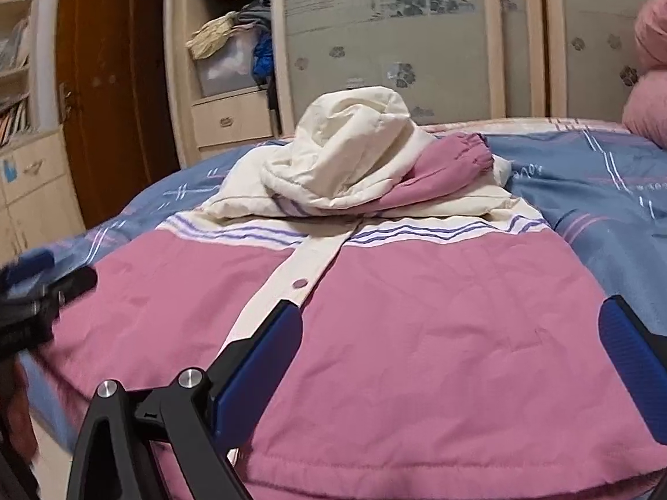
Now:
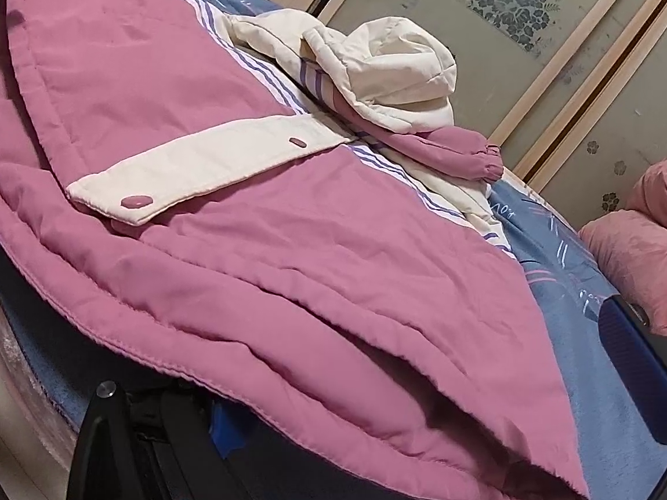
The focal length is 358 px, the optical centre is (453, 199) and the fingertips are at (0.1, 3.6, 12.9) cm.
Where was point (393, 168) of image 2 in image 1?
[397, 230]
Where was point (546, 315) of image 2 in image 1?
[597, 266]
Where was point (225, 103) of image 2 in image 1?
[232, 297]
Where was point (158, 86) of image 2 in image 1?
[179, 331]
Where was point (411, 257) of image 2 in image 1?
[435, 322]
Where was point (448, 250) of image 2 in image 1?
[468, 281]
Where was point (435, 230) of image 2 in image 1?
[453, 265]
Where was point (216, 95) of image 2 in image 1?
[222, 298]
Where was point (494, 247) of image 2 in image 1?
[518, 234]
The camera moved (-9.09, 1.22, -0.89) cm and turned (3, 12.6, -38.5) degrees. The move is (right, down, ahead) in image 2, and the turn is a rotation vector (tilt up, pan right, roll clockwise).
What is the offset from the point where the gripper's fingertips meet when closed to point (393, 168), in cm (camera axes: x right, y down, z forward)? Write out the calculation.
Match in image 1: (397, 230)
Lens distortion: small
Without the rotation = (397, 230) rotated by (-3, -12.6, 38.5) degrees = (304, 179)
Shift in x = 304 - 393 = -89 px
Pixels from centre = 304 - 453 = -149 px
Depth = (focal length · move right - pixels from centre · move ahead) / shift = (358 · (-9.09) - (-149) · (-0.89)) / (-89) = (-3254.22 - 132.61) / (-89) = -3386.83 / (-89) = 38.1 cm
Right of the camera = (x - centre x) · depth / focal length = (393 - 453) · 38.1 / 358 = -6.4 cm
Down from the camera = (y - centre y) · depth / focal length = (168 - 199) · 38.1 / 358 = -3.3 cm
Offset = (right, down, depth) - fingertips = (-6.4, -3.3, 38.1) - (0.1, 3.6, 12.9) = (-6.5, -6.9, 25.2) cm
Between the fingers? no
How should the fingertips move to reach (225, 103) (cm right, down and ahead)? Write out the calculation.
Match in image 1: (232, 297)
Lens distortion: too large to triangulate
Depth by eye ≈ 22.3 cm
Right of the camera ≈ -17.1 cm
Down from the camera ≈ -7.3 cm
Offset = (right, down, depth) - fingertips = (-17.1, -7.3, 22.3) - (0.1, 3.6, 12.9) = (-17.2, -10.9, 9.4) cm
Between the fingers? no
